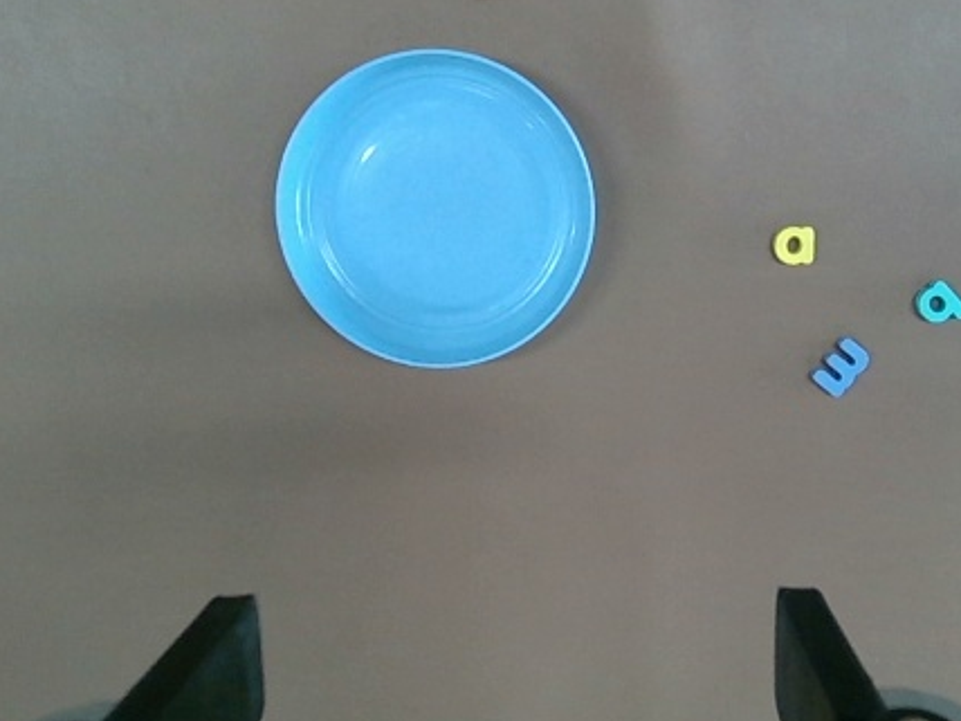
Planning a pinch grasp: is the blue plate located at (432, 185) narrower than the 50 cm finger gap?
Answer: yep
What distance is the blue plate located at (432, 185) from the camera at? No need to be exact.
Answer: 56 cm
